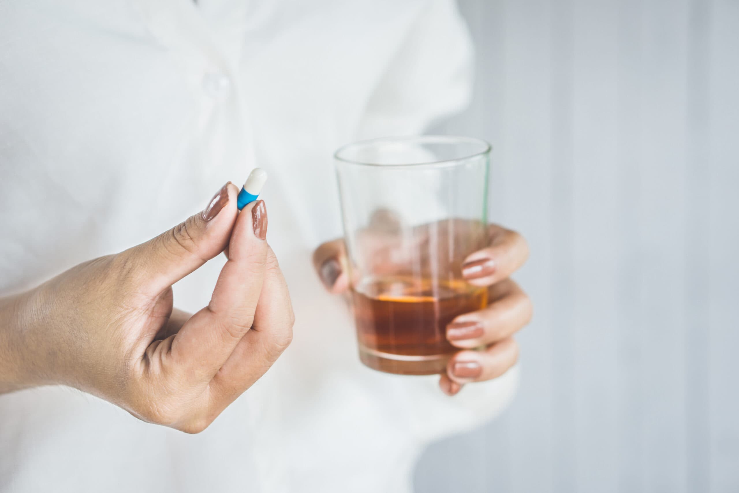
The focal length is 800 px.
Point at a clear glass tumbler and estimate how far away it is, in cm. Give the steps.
Position in the image: (412, 244)
Edges: (403, 372), (418, 137)
Size in the image = √((418 - 403)² + (372 - 137)²) = 235 px
Actual size ≈ 10.4 cm
Depth = focal length × actual size / size in the image = 800 × 10.4 / 235 = 35.4 cm
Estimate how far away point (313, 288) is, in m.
0.432
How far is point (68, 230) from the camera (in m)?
0.339
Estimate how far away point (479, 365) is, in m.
0.382
